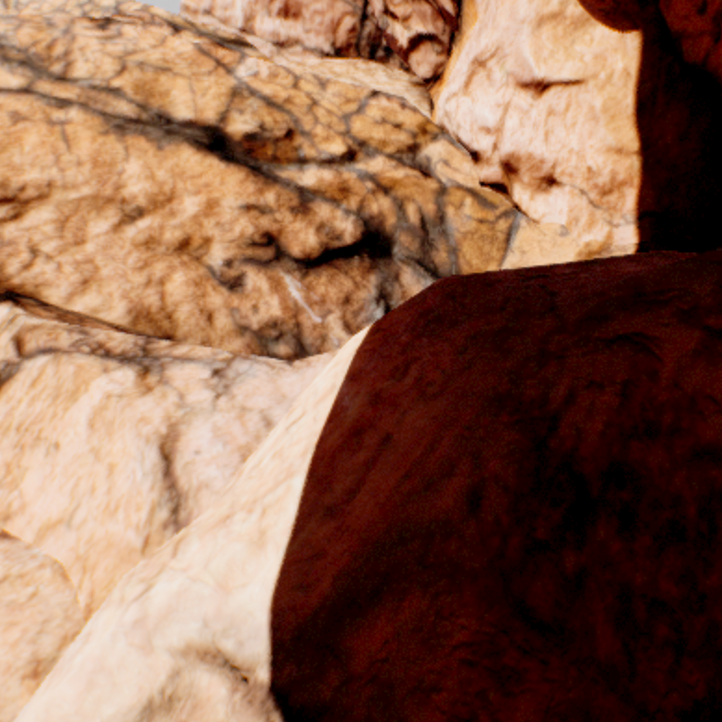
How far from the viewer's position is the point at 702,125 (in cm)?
1411

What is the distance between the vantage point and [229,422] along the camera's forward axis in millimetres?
9292

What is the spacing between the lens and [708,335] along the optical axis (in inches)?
81.4

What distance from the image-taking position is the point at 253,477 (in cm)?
282

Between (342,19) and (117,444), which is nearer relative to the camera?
(117,444)

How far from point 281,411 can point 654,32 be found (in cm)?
1438

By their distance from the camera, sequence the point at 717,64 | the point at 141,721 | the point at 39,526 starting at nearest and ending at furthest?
the point at 141,721, the point at 39,526, the point at 717,64

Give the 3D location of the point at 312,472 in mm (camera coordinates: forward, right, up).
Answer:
(2477, -170, -419)

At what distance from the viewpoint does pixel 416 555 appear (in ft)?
6.17

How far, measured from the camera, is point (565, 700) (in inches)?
71.4

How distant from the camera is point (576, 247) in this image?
16384 millimetres

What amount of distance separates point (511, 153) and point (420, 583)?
57.3 feet

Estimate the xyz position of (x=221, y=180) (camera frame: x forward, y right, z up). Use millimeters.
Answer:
(16218, -3686, 4921)

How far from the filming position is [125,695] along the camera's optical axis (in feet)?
7.56

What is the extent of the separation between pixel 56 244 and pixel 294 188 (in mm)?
5912

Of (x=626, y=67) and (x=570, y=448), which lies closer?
(x=570, y=448)

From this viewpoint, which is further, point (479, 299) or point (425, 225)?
point (425, 225)

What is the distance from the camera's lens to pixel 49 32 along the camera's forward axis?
670 inches

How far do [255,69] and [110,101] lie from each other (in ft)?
15.1

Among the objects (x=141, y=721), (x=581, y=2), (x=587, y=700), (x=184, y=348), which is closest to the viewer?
(x=587, y=700)

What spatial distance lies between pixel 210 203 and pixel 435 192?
21.5ft

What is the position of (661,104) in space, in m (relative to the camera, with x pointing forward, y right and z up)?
(14.44, 8.21, 6.97)

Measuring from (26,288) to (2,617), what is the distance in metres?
7.30
